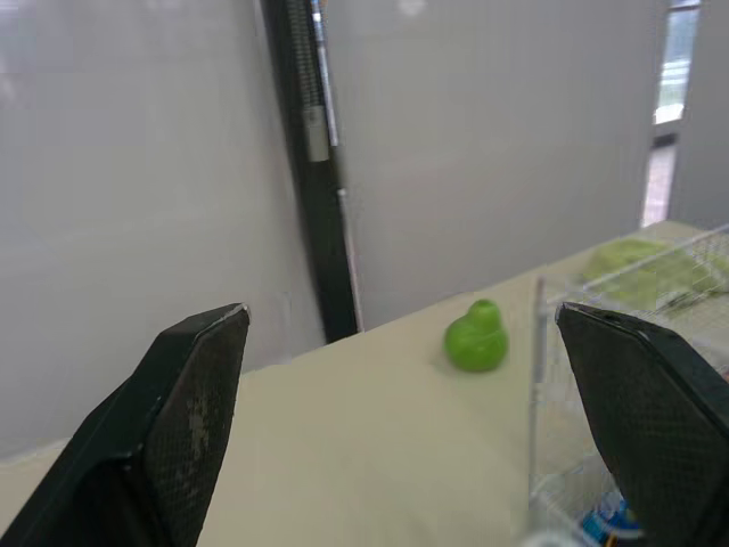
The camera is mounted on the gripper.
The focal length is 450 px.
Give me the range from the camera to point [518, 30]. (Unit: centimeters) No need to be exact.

About 75 centimeters

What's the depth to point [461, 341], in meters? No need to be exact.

About 0.51 meters

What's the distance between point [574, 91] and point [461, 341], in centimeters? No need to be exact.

About 60 centimeters

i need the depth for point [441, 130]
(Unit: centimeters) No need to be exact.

About 75 centimeters

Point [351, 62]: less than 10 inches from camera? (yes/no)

No

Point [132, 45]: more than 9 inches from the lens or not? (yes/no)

Yes

